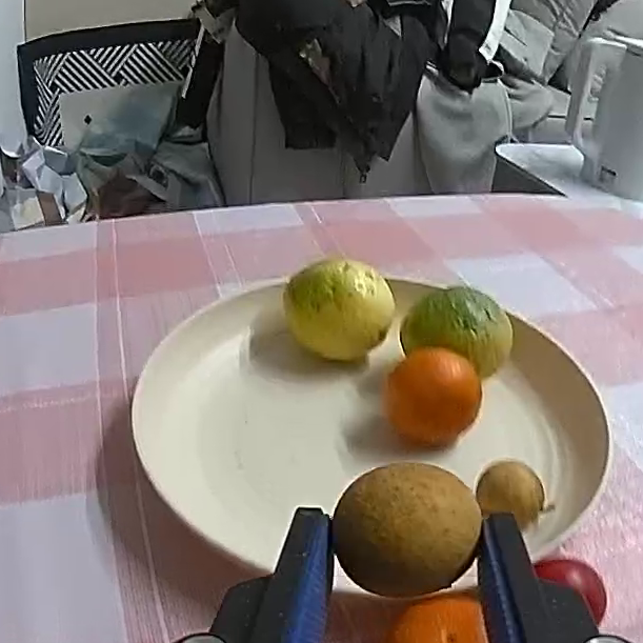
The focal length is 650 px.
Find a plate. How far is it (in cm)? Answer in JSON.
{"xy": [249, 429], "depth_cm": 27.2}
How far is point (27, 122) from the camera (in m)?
1.522
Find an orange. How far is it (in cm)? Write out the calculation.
Pixel: (430, 392)
Opposite edges: (394, 428), (470, 363)
Apparent size = sqrt((470 - 394)^2 + (428 - 363)^2) = 100 px
Actual size ≈ 4.1 cm
Depth = focal length * actual size / apparent size = 650 * 4.1 / 100 = 26.6 cm
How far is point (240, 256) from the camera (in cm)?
41.1
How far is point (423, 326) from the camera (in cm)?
28.5
